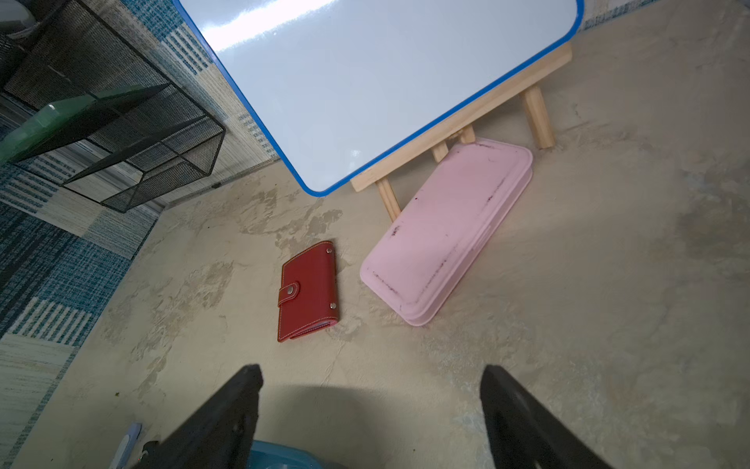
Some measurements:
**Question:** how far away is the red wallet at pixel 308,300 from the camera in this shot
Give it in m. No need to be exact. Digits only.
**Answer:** 0.31

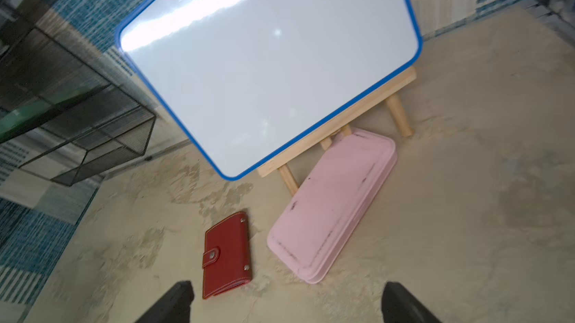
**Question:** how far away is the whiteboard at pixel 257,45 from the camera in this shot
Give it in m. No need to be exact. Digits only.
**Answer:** 0.26

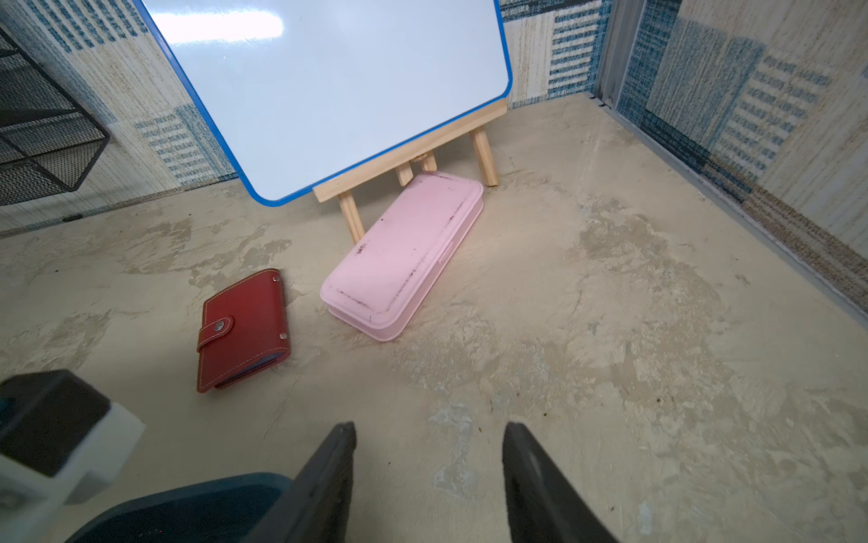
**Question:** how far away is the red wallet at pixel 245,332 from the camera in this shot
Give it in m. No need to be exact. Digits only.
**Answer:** 0.29

